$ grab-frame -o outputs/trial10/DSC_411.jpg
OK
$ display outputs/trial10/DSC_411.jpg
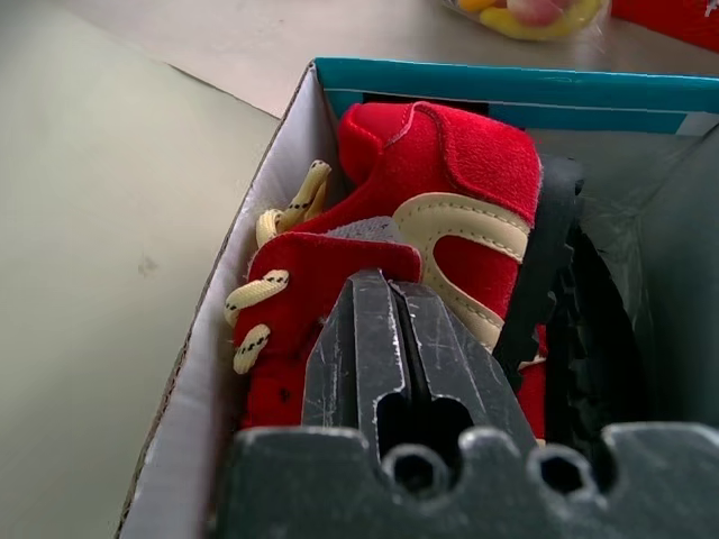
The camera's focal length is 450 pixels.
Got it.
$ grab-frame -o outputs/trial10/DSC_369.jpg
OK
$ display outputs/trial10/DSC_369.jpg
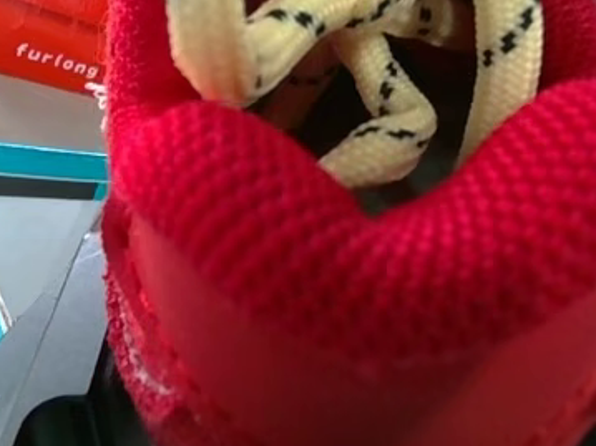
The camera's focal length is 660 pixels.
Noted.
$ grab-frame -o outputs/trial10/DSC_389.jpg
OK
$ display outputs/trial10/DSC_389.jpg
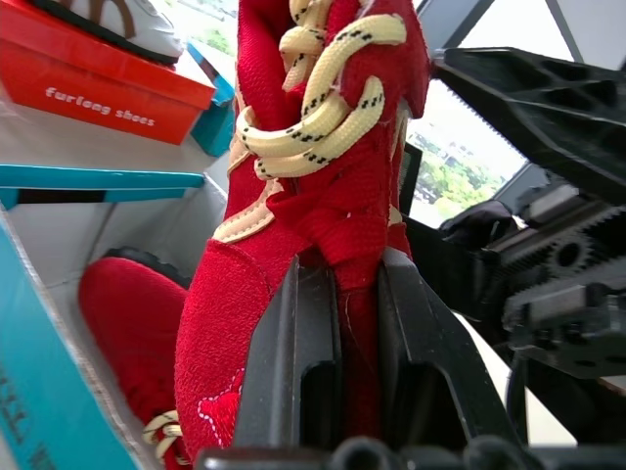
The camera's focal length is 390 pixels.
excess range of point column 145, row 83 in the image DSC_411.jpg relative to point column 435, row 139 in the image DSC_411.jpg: 0.173 meters
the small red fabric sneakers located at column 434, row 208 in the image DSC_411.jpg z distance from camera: 0.103 meters
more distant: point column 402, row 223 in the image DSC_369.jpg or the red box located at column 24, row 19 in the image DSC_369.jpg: The red box located at column 24, row 19 in the image DSC_369.jpg
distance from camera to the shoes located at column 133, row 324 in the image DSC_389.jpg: 0.201 meters
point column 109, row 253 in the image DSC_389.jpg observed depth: 0.239 meters
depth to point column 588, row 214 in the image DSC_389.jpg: 0.113 meters
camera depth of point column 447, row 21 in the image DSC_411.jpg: 0.291 meters
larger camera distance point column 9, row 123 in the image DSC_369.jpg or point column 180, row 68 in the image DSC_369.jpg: Point column 9, row 123 in the image DSC_369.jpg
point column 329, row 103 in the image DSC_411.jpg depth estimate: 0.141 meters
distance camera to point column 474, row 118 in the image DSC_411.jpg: 0.111 meters
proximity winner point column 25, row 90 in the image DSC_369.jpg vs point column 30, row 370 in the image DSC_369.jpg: Point column 30, row 370 in the image DSC_369.jpg
